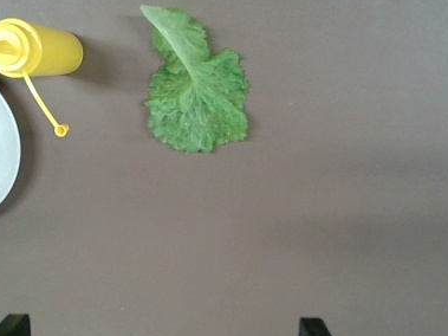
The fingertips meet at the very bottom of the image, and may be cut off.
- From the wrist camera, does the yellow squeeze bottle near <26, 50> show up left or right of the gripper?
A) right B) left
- B) left
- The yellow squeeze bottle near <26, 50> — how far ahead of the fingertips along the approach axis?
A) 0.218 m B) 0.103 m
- A) 0.218 m
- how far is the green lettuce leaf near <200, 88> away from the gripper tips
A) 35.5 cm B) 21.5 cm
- A) 35.5 cm
